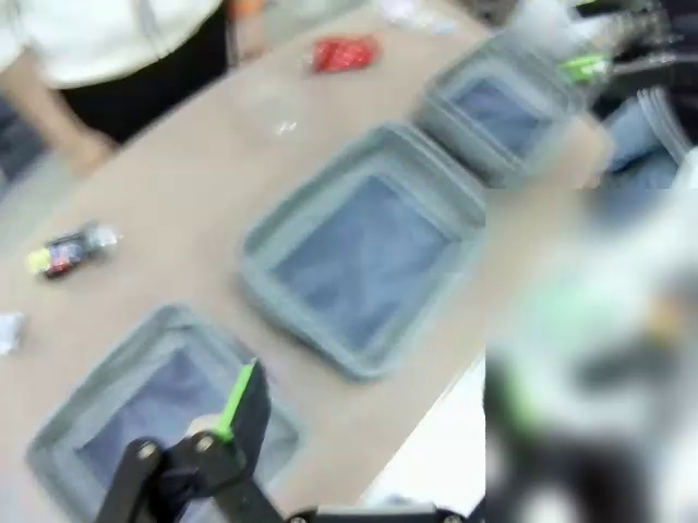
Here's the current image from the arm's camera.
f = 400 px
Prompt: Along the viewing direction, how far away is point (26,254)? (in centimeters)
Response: 44.8 cm

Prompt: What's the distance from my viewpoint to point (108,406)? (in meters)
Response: 0.400 m

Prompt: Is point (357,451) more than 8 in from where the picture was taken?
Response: Yes

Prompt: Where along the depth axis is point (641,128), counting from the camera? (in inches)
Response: 36.3 in

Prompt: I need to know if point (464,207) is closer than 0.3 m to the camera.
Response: No

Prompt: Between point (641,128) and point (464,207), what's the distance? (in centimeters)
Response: 88.8 cm

